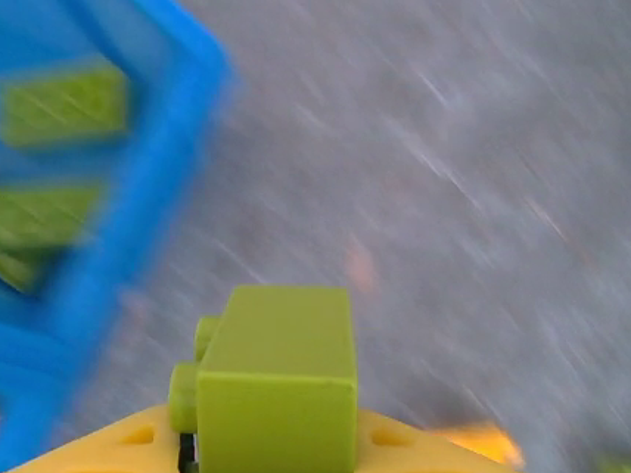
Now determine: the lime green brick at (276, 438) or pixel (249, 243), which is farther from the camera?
Pixel (249, 243) is the farther one.
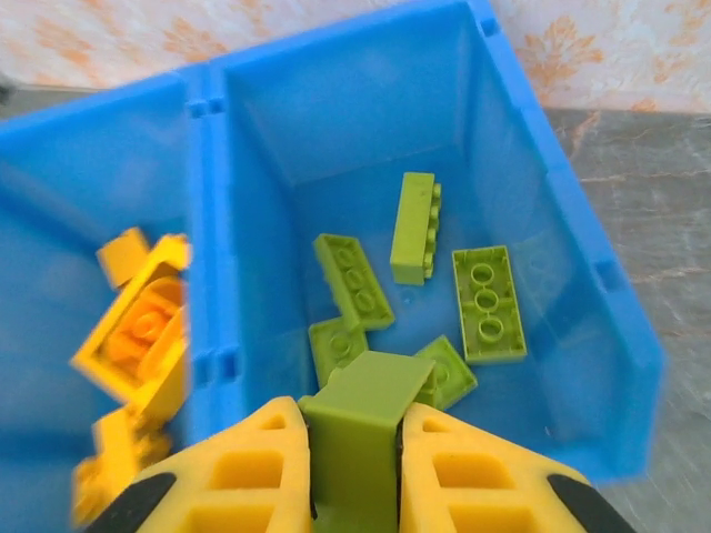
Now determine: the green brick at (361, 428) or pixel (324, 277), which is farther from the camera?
Pixel (324, 277) is the farther one.
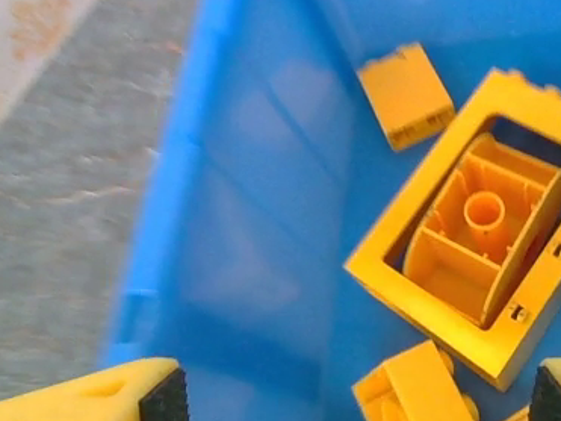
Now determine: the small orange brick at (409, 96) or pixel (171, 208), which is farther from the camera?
The small orange brick at (409, 96) is the farther one.
